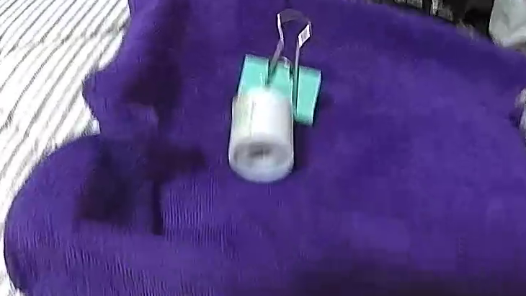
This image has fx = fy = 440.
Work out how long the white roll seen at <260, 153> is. 4.3 centimetres.
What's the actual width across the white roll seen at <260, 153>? 2.7 centimetres.
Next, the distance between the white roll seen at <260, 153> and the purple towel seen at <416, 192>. 8.6 centimetres.
